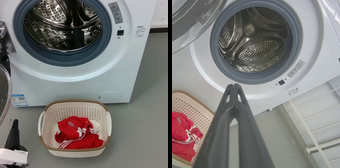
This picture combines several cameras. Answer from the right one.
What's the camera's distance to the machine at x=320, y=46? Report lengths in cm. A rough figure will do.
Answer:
45cm
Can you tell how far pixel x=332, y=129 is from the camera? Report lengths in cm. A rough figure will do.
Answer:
146cm
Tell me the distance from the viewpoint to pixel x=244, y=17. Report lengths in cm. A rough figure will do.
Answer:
70cm
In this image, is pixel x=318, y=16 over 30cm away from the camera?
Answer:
yep
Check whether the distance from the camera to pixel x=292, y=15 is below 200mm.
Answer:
nope
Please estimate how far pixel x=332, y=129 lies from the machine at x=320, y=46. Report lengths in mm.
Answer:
1363mm
